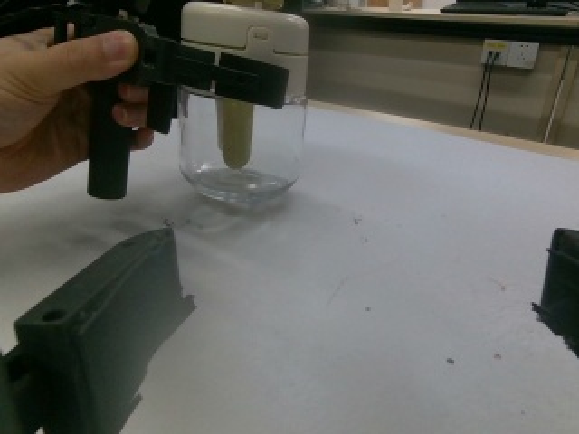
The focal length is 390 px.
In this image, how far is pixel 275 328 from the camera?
190 mm

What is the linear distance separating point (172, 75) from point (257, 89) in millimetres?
44

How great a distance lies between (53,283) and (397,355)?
0.190 m

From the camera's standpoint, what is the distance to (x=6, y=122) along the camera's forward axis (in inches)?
8.02

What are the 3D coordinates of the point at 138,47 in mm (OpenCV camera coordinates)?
(-73, -82, 197)

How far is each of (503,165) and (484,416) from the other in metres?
0.266

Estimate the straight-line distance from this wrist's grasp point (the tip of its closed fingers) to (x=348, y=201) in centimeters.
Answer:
18.7

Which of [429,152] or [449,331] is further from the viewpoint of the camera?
[429,152]

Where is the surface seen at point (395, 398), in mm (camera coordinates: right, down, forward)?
(42, 73, 153)

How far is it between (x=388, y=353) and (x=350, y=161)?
0.724ft

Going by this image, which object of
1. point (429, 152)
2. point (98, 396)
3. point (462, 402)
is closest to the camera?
point (98, 396)

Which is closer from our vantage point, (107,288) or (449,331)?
(107,288)

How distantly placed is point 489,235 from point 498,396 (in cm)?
12.4

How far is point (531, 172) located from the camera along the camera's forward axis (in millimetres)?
329

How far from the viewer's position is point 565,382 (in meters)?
0.152

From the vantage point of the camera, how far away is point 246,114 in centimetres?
23.8

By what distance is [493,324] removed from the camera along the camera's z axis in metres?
0.182

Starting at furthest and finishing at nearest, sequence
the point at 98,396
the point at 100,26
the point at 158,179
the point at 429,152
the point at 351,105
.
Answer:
the point at 351,105 > the point at 429,152 > the point at 158,179 > the point at 100,26 > the point at 98,396

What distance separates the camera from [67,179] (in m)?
0.351

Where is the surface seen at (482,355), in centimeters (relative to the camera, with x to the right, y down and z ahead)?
(8.6, 6.2, 16.7)

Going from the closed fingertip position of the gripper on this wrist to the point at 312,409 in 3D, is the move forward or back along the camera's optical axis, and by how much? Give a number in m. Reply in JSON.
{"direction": "forward", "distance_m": 0.041}

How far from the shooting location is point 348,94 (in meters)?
1.637

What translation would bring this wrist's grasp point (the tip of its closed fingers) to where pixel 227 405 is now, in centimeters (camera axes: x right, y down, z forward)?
(-4.3, 6.8, 4.6)

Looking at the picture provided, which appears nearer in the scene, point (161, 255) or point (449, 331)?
point (161, 255)

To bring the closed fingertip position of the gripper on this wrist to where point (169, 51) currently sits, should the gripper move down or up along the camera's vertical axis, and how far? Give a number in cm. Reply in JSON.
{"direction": "up", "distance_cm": 8.5}

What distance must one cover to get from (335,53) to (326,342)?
1607 millimetres

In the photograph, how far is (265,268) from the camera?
0.759 ft
